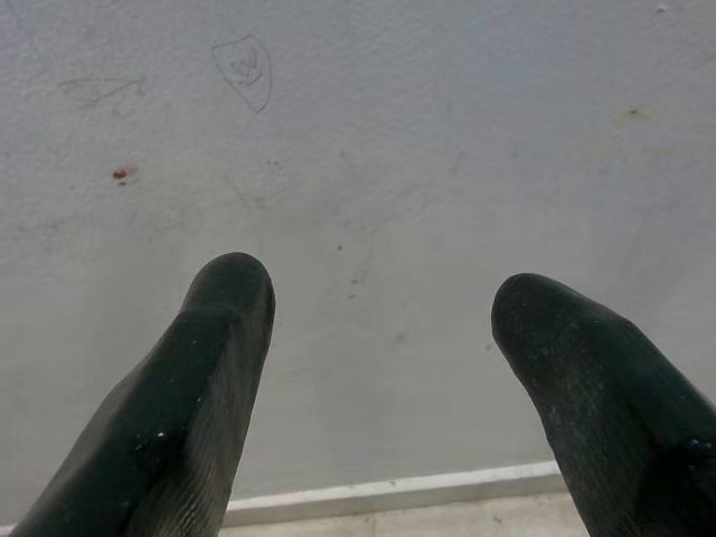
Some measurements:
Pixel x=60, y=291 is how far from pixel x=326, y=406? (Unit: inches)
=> approximately 11.3in
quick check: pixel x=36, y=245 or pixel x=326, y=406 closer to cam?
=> pixel x=36, y=245
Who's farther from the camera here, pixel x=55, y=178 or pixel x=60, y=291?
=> pixel x=60, y=291
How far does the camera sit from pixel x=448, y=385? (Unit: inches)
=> approximately 19.9in
